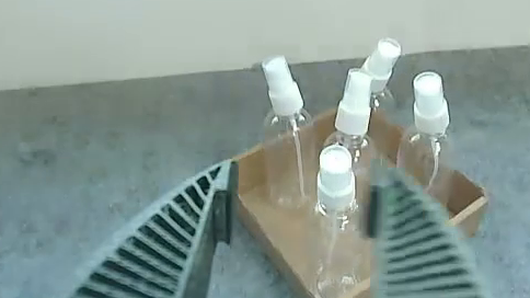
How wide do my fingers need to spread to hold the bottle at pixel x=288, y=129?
1.5 in
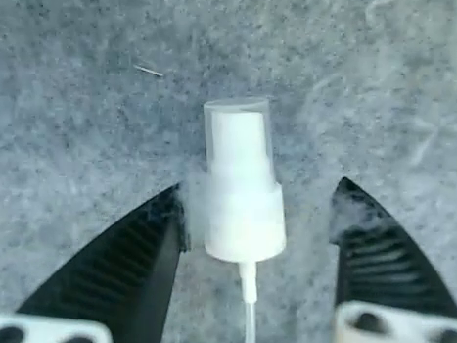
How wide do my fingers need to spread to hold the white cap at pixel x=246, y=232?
0.7 in
